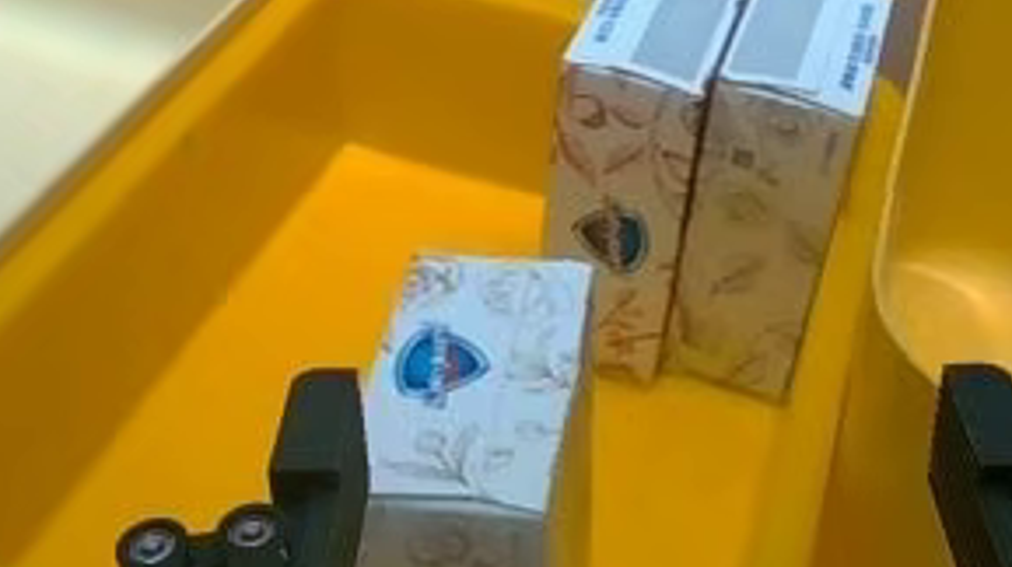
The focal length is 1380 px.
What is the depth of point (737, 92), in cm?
32.5
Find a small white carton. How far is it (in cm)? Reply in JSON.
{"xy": [653, 33], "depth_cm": 33.9}
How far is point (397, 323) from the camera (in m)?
0.248
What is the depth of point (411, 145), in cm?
44.7
